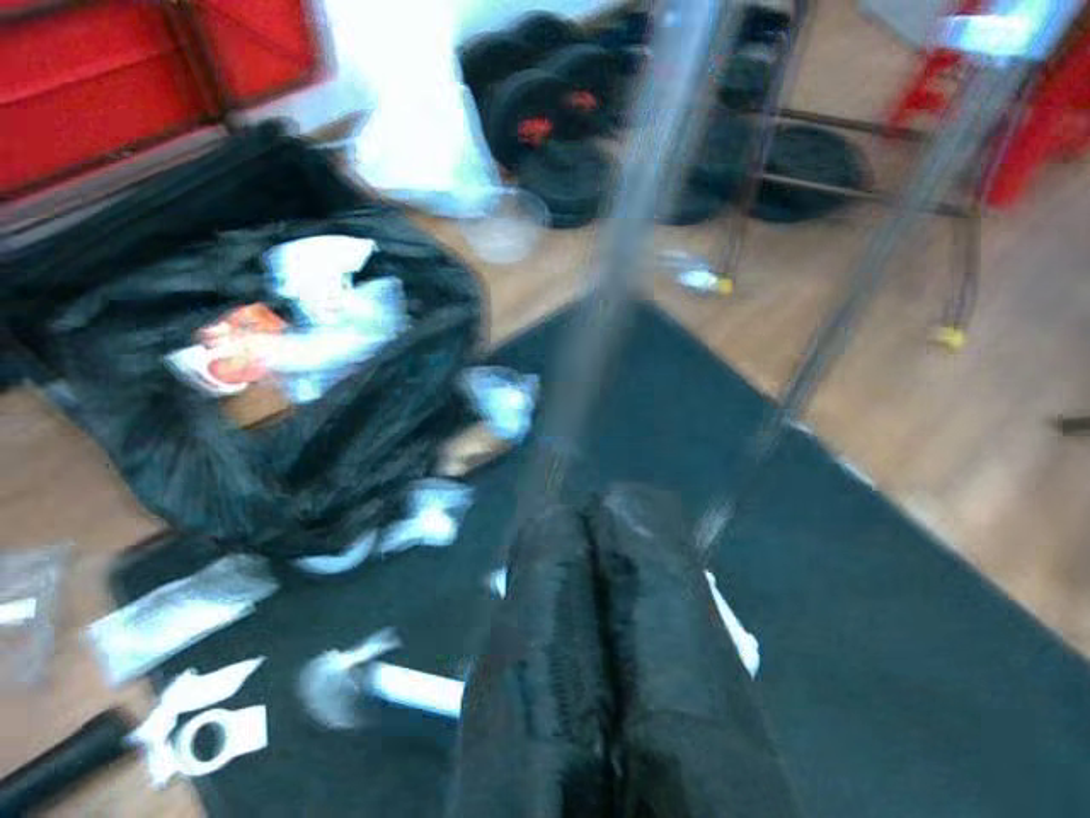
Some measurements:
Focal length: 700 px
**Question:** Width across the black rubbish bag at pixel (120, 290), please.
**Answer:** Approx. 0.475 m

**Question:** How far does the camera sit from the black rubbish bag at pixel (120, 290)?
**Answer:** Approx. 0.890 m

